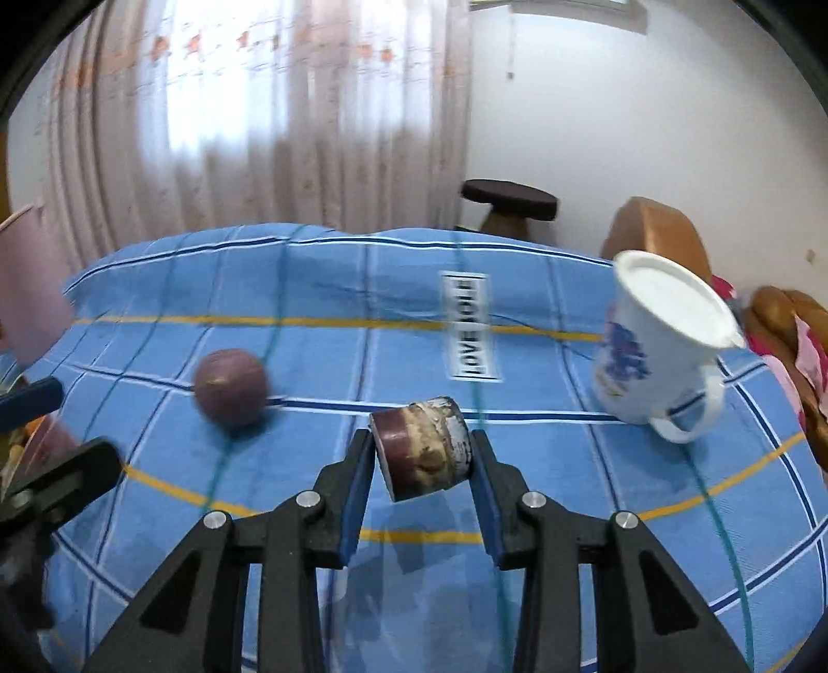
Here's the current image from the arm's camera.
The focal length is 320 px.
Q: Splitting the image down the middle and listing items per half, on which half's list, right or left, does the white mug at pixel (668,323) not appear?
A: left
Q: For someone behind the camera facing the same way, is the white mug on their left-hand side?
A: no
